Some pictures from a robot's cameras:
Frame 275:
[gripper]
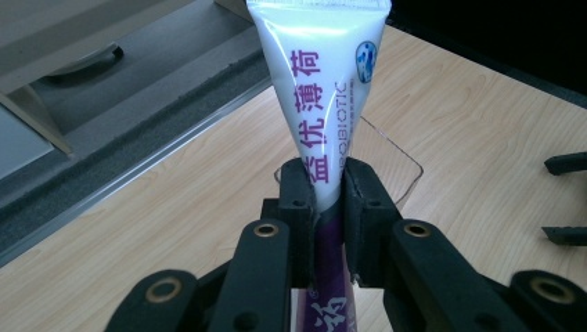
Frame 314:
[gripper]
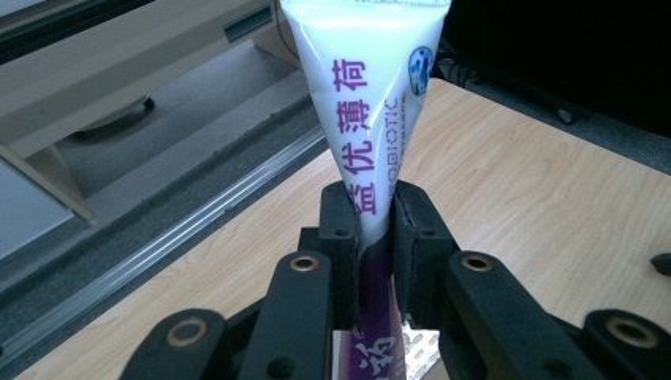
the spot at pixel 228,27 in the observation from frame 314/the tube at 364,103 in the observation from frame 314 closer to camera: the tube at 364,103 in the observation from frame 314
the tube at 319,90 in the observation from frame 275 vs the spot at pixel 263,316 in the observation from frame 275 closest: the spot at pixel 263,316 in the observation from frame 275
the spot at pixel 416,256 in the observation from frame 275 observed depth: 6.2cm
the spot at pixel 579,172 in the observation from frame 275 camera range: 36.9cm
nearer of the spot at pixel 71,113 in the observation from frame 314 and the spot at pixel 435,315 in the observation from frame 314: the spot at pixel 435,315 in the observation from frame 314
